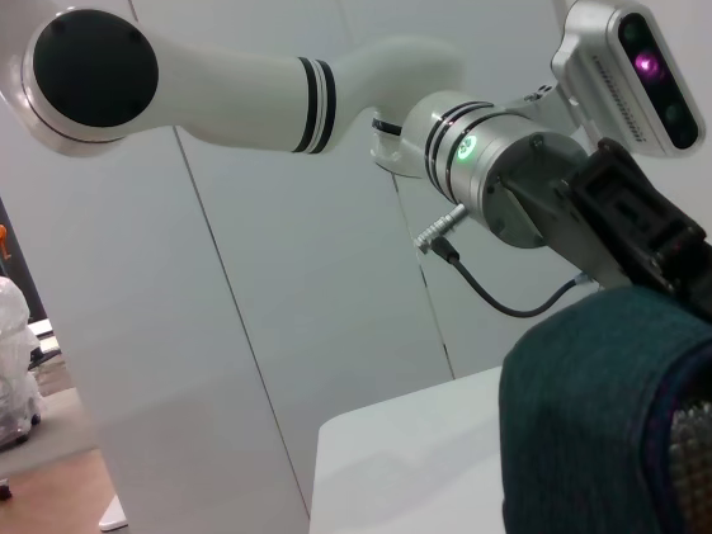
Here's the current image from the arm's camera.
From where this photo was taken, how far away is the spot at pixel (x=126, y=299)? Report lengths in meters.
The camera is 1.584 meters from the spot at pixel (x=126, y=299).
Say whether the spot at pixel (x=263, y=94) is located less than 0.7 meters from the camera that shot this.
yes
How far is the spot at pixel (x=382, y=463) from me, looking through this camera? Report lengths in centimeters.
61.2 centimeters.
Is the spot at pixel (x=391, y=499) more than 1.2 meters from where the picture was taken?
no
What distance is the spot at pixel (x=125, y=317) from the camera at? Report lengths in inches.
The camera is 62.7 inches from the spot at pixel (x=125, y=317).
